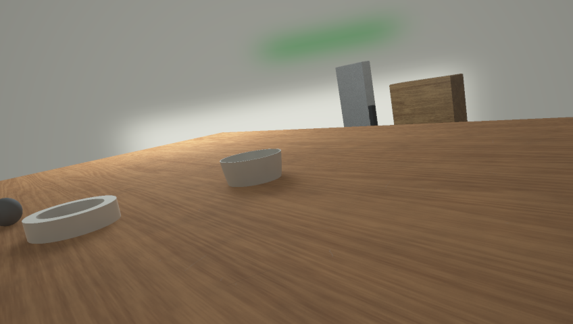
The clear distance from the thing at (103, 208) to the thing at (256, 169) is 0.144m.
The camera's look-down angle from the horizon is 10 deg.
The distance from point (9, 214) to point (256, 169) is 0.345m.
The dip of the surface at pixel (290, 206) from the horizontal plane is 0 deg.
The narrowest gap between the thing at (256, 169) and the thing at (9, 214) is 0.286m.
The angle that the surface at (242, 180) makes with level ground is 80 deg.
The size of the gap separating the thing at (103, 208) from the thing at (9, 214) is 0.080m.
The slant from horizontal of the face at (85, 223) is 90 deg.
